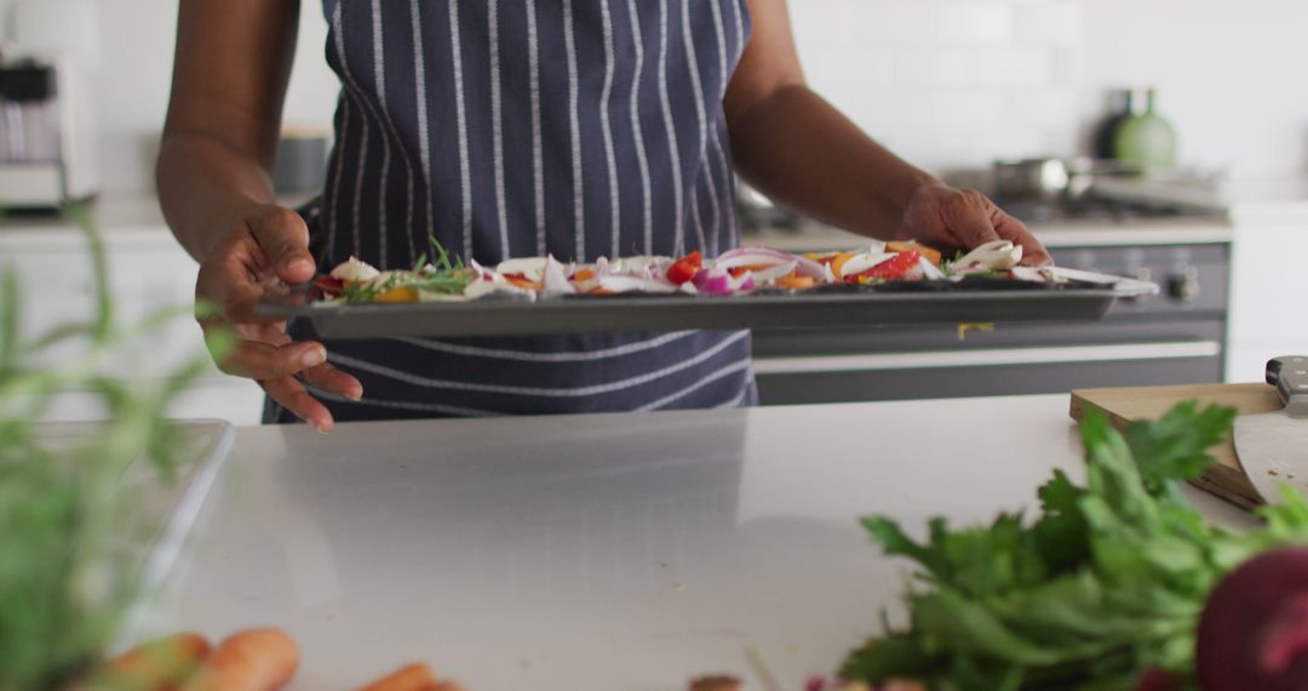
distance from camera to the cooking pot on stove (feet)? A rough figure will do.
about 7 ft
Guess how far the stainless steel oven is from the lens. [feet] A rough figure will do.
about 7 ft
